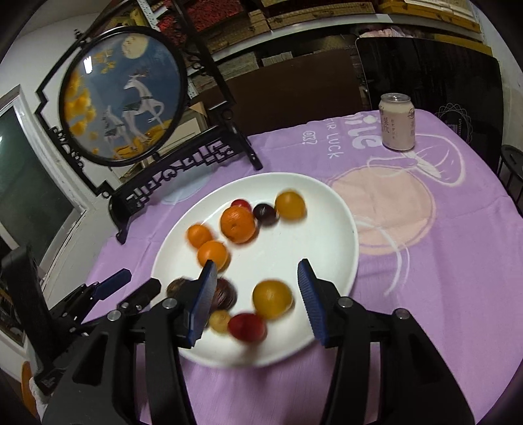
| width of the dark brown fruit at pixel x=265, y=214 in scene | 1.2in |
| farther of the yellow fruit at pixel x=271, y=296 and the dark brown fruit at pixel x=265, y=214 | The dark brown fruit |
| true distance the yellow fruit at pixel x=271, y=296 to the dark brown fruit at pixel x=265, y=214 | 4.3in |
